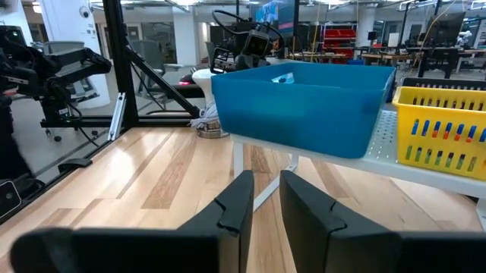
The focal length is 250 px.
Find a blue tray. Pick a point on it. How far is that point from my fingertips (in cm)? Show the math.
Where the fingertips would meet: pixel (266, 179), depth ≈ 10.9 cm
Blue tray: pixel (314, 114), depth ≈ 23.5 cm
Ahead = object depth - fingertip depth = 23.5 - 10.9 = 12.6 cm
Right of the fingertips ≈ 5.8 cm
Down from the fingertips ≈ -4.1 cm
Total distance = sqrt(ahead^2 + right^2 + down^2) = sqrt(12.6^2 + 5.8^2 + (-4.1)^2) = 14.5 cm
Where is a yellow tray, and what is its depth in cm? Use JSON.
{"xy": [441, 124], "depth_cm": 19.3}
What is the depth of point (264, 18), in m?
1.246
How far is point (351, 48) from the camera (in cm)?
422.7
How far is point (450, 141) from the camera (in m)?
0.195
